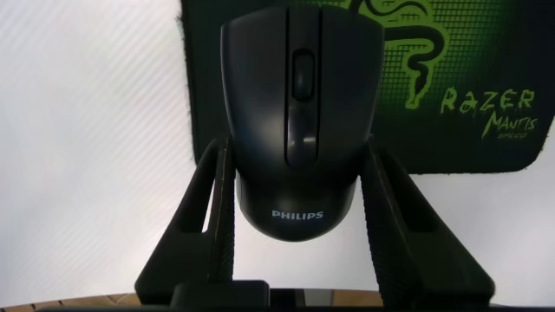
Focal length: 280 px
Query: What's the straight distance from the mouse located at column 298, row 121 over to the spot at column 222, row 147 (cm)? Digits only.
Result: 3.3
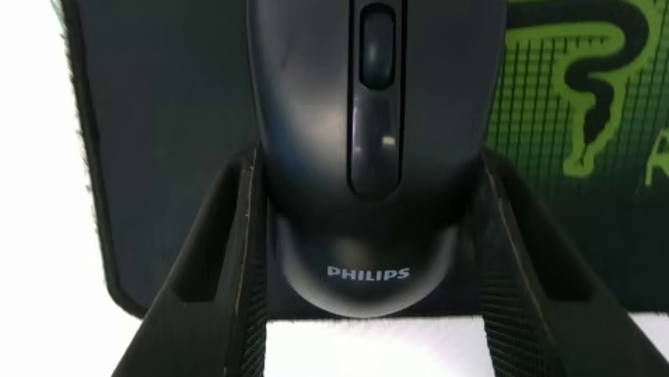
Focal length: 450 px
Query: What's the straight distance from the glossy black mouse located at column 370, row 108 over to the spot at column 665, row 290 (cm)? Digits only.
Result: 14.5
